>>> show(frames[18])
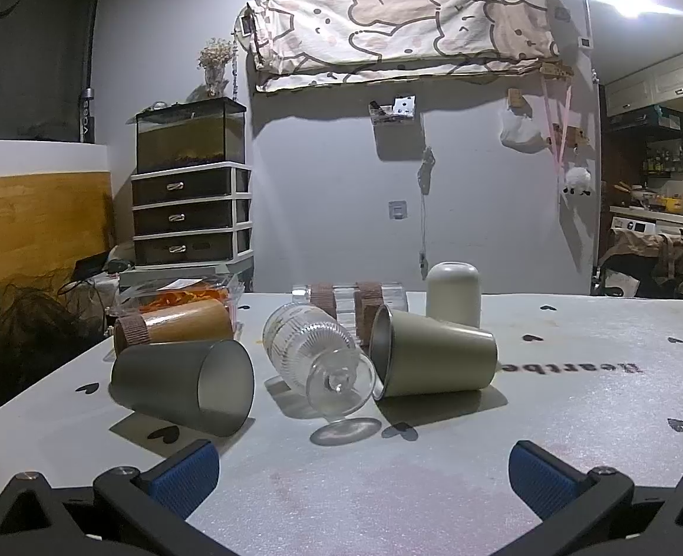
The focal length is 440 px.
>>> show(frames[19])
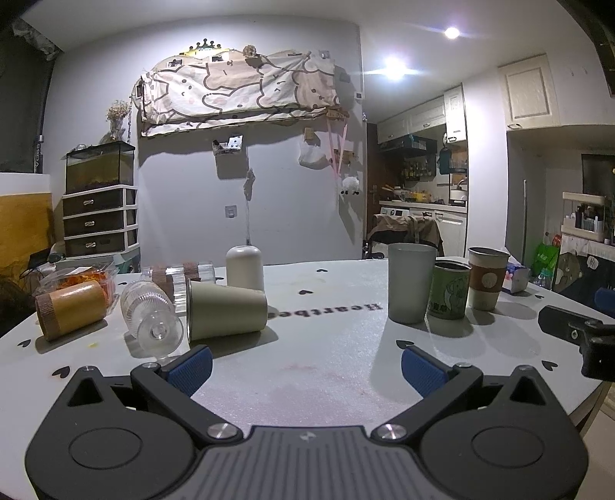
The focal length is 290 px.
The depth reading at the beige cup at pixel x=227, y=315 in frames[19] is 34 centimetres.
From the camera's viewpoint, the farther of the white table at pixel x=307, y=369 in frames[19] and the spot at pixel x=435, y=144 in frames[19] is the spot at pixel x=435, y=144 in frames[19].
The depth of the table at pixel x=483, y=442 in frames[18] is 30 centimetres.
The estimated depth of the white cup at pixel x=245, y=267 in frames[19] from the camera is 44 centimetres.
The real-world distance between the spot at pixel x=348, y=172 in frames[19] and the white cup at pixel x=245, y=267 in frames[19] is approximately 105 centimetres.
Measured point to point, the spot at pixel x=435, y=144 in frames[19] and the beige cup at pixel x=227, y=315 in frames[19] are 324 centimetres apart.
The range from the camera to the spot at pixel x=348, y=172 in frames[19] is 131 centimetres.
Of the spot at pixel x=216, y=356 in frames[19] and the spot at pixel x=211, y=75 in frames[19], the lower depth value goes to the spot at pixel x=216, y=356 in frames[19].
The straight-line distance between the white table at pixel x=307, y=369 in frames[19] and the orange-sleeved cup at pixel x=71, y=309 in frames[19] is 36 centimetres.
